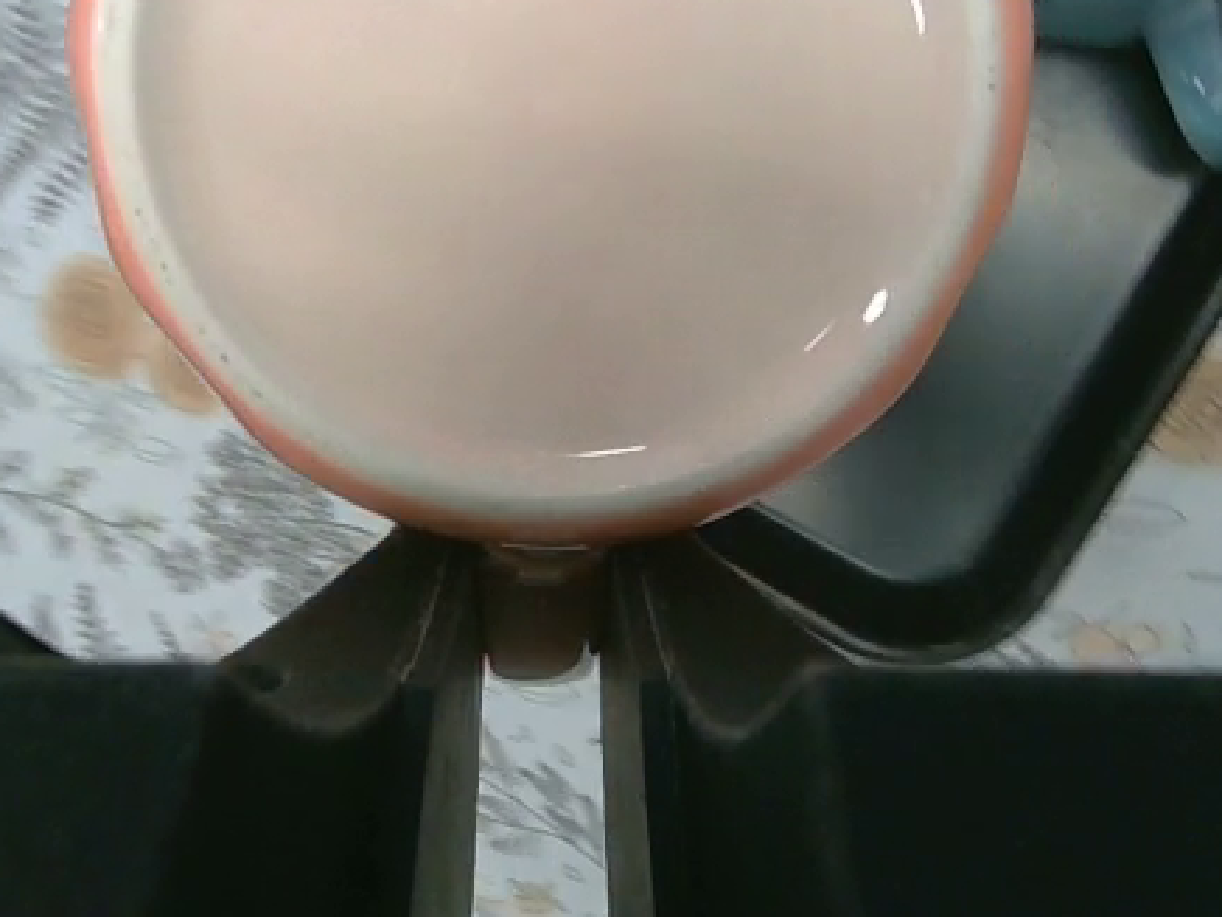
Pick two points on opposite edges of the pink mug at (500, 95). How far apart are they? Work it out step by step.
Physical size ≈ 7.1 cm
Opposite edges: (79, 95), (1027, 95)
Apparent size = 1027 − 79 = 948 px
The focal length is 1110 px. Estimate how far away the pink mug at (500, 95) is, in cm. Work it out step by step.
Distance from the camera = focal length × physical size ÷ apparent size = 1110 × 7.1 ÷ 948 = 8.3 cm
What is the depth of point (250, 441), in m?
0.35
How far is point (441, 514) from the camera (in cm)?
9.1
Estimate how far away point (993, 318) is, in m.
0.28
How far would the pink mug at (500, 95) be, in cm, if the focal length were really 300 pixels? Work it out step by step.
Distance from the camera = focal length × physical size ÷ apparent size = 300 × 7.1 ÷ 948 = 2.2 cm
